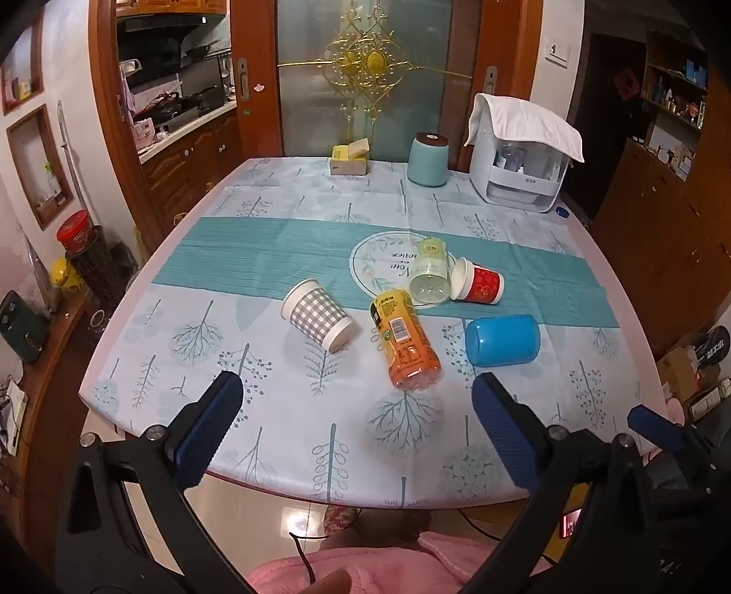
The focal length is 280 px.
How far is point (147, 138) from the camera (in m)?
1.070
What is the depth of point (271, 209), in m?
0.645
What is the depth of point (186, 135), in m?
1.362
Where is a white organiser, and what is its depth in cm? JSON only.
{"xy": [521, 169], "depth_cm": 62.2}
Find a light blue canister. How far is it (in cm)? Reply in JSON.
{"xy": [428, 160], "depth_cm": 69.7}
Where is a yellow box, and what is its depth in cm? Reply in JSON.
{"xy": [350, 160], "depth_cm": 75.2}
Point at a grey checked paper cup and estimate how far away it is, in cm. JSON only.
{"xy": [318, 315], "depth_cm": 36.6}
